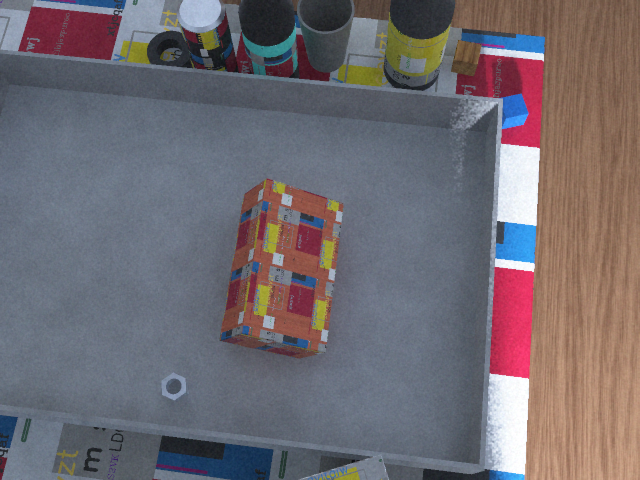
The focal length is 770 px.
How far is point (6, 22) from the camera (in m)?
0.99
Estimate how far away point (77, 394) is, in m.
0.83
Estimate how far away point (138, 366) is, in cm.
83.8
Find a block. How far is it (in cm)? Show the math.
Position in the image: (466, 58)
Edge pixels: (463, 73), (469, 42)
Apparent size = sqrt((469 - 463)^2 + (73 - 42)^2) = 32 px
Actual size ≈ 3.6 cm
Depth = focal length * actual size / apparent size = 770 * 3.6 / 32 = 86.6 cm
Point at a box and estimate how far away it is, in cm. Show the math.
Position in the image: (283, 271)
Edge pixels: (271, 352), (298, 189)
Apparent size = sqrt((298 - 271)^2 + (352 - 189)^2) = 165 px
Actual size ≈ 17.4 cm
Depth = focal length * actual size / apparent size = 770 * 17.4 / 165 = 81.2 cm
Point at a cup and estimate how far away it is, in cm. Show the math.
Position in the image: (326, 18)
Edge pixels: (303, 36), (348, 36)
Apparent size = 348 - 303 = 45 px
Actual size ≈ 5.2 cm
Depth = focal length * actual size / apparent size = 770 * 5.2 / 45 = 89.0 cm
